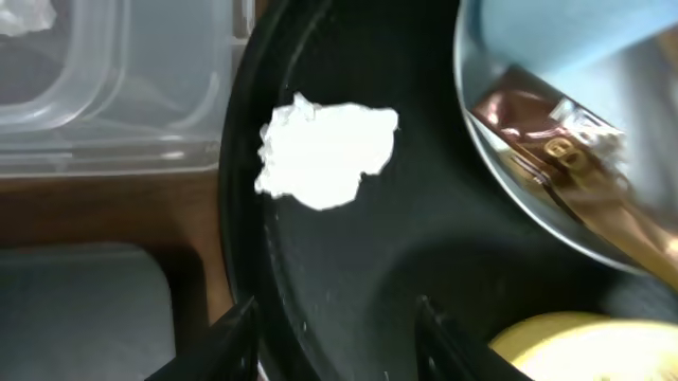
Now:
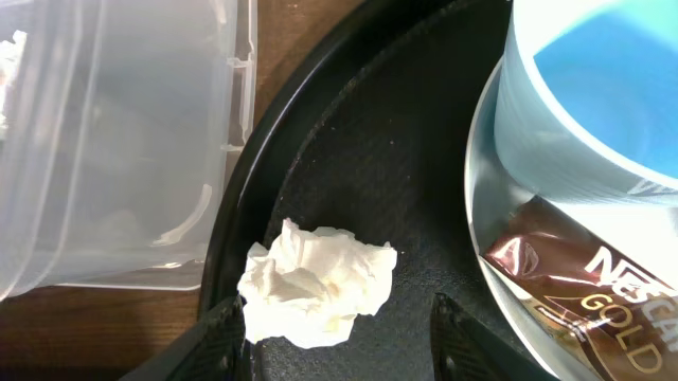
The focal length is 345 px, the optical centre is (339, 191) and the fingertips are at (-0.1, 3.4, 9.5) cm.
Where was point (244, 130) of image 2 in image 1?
[248, 20]
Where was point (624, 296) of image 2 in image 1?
[581, 140]
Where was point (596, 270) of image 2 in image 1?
[560, 119]
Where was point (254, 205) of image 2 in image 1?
[260, 94]
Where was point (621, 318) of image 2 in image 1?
[576, 159]
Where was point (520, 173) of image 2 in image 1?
[505, 38]
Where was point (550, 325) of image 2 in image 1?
[520, 173]
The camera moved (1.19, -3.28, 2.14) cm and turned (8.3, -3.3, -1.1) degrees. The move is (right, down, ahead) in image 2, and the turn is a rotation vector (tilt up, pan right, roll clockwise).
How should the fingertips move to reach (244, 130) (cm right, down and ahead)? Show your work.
Same point in image 1: (248, 20)
Lens distortion: small
With the camera's turn undone = (248, 20) rotated by (-8.3, 3.3, 1.1) degrees = (276, 79)
Disparity in y = 79 - 130 = -51 px
Pixels from centre = 79 - 191 = -112 px
Depth = (focal length * move down - pixels from centre * move ahead) / disparity = (345 * (-3.28) - (-112) * 2.14) / (-51) = (-1131.6 - (-239.68)) / (-51) = -891.92 / (-51) = 17.5 cm
Right of the camera = (x - centre x) * depth / focal length = (244 - 339) * 17.5 / 345 = -4.8 cm
Down from the camera = (y - centre y) * depth / focal length = (130 - 191) * 17.5 / 345 = -3.1 cm
From the fingertips = (right, down, depth) - fingertips = (-4.8, -3.1, 17.5) - (-0.1, 3.4, 9.5) = (-4.7, -6.5, 8.0) cm
Is that point where the fingertips would close? no
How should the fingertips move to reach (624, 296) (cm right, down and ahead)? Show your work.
Same point in image 1: (581, 140)
Lens distortion: small
With the camera's turn undone = (581, 140) rotated by (-8.3, 3.3, 1.1) degrees = (610, 194)
Disparity in y = 194 - 296 = -102 px
Pixels from centre = 194 - 191 = 3 px
Depth = (focal length * move down - pixels from centre * move ahead) / disparity = (345 * (-3.28) - 3 * 2.14) / (-102) = (-1131.6 - 6.42) / (-102) = -1138.02 / (-102) = 11.2 cm
Right of the camera ≈ 9.4 cm
Down from the camera ≈ 3.5 cm
From the fingertips = (right, down, depth) - fingertips = (9.4, 3.5, 11.2) - (-0.1, 3.4, 9.5) = (9.5, 0.1, 1.7) cm
Is that point where the fingertips would close? no
